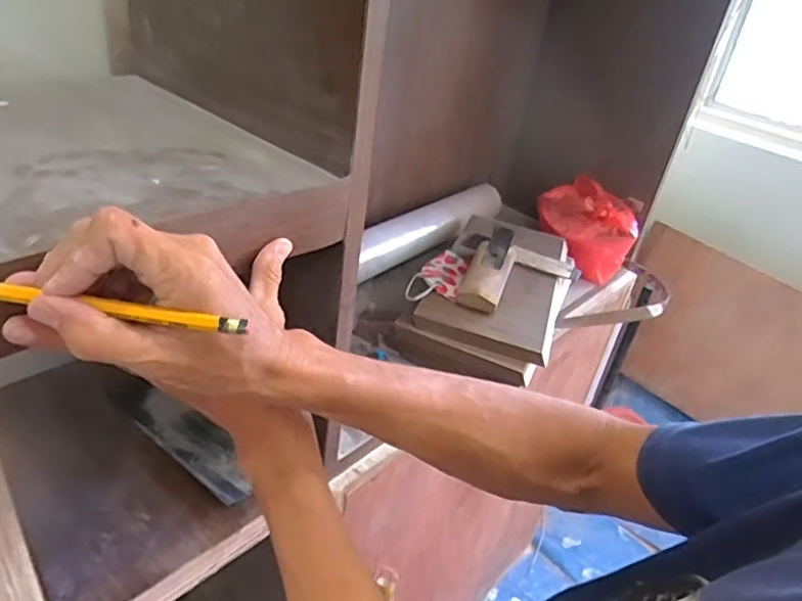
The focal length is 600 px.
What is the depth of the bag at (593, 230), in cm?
107.6
